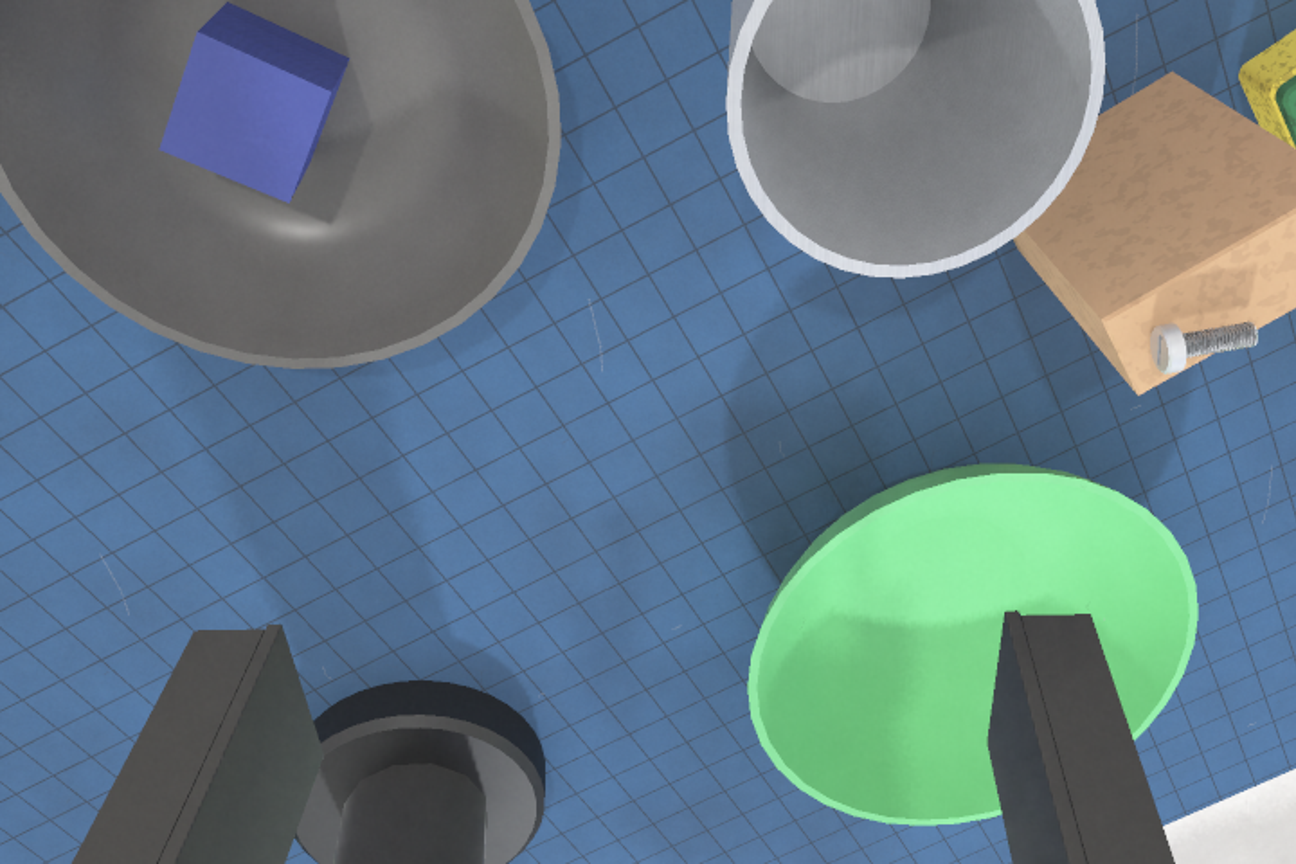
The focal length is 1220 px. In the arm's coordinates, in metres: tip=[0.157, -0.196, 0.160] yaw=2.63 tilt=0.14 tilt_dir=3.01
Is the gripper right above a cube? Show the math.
Cube: at (252, 101)
Spot straight below the gripper: (586, 21)
Offset right in the image ≈ -0.079 m
Offset up in the image ≈ -0.008 m
Image right, in the arm's axes = (cos(yaw), sin(yaw)) = (cos(2.63), sin(2.63)) = (-0.872, 0.490)
Image up, in the arm's axes = (-sin(yaw), cos(yaw)) = (-0.490, -0.872)
Move = offset right × image right + offset up × image up = -0.079 × (-0.872, 0.490) + (-0.008) × (-0.490, -0.872) = (0.073, -0.032) m
New position = tip + move = (0.157, -0.196) + (0.073, -0.032) = (0.230, -0.228) m
Length of the move = √(0.073² + (-0.032)²) = 0.080 m
Lined up (within 0.02 m)? 0.080 ≥ 0.02, so no
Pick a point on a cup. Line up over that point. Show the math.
Cup: at (909, 123)
Spot straight below the gripper: (586, 21)
Offset right in the image ≈ 0.081 m
Offset up in the image ≈ -0.023 m
Image right, in the arm's axes = (cos(yaw), sin(yaw)) = (cos(2.63), sin(2.63)) = (-0.872, 0.490)
Image up, in the arm's axes = (-sin(yaw), cos(yaw)) = (-0.490, -0.872)
Move = offset right × image right + offset up × image up = 0.081 × (-0.872, 0.490) + (-0.023) × (-0.490, -0.872) = (-0.059, 0.060) m
New position = tip + move = (0.157, -0.196) + (-0.059, 0.060) = (0.098, -0.136) m
Length of the move = √((-0.059)² + 0.060²) = 0.084 m
Lined up before the move (within 0.02 m)? 0.084 ≥ 0.02, so no
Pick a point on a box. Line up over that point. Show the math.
Box: at (1188, 227)
Spot straight below the gripper: (586, 21)
Offset right in the image ≈ 0.138 m
Offset up in the image ≈ -0.037 m
Image right, in the arm's axes = (cos(yaw), sin(yaw)) = (cos(2.63), sin(2.63)) = (-0.872, 0.490)
Image up, in the arm's axes = (-sin(yaw), cos(yaw)) = (-0.490, -0.872)
Move = offset right × image right + offset up × image up = 0.138 × (-0.872, 0.490) + (-0.037) × (-0.490, -0.872) = (-0.102, 0.100) m
New position = tip + move = (0.157, -0.196) + (-0.102, 0.100) = (0.055, -0.096) m
Length of the move = √((-0.102)² + 0.100²) = 0.143 m
Lined up before the move (within 0.02 m)? 0.143 ≥ 0.02, so no
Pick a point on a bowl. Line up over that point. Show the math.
Bowl: at (364, 213)
Spot straight below the gripper: (586, 21)
Offset right in the image ≈ -0.065 m
Offset up in the image ≈ -0.048 m
Image right, in the arm's axes = (cos(yaw), sin(yaw)) = (cos(2.63), sin(2.63)) = (-0.872, 0.490)
Image up, in the arm's axes = (-sin(yaw), cos(yaw)) = (-0.490, -0.872)
Move = offset right × image right + offset up × image up = -0.065 × (-0.872, 0.490) + (-0.048) × (-0.490, -0.872) = (0.080, 0.010) m
New position = tip + move = (0.157, -0.196) + (0.080, 0.010) = (0.237, -0.186) m
Length of the move = √(0.080² + 0.010²) = 0.081 m
Lined up before the move (within 0.02 m)? 0.081 ≥ 0.02, so no
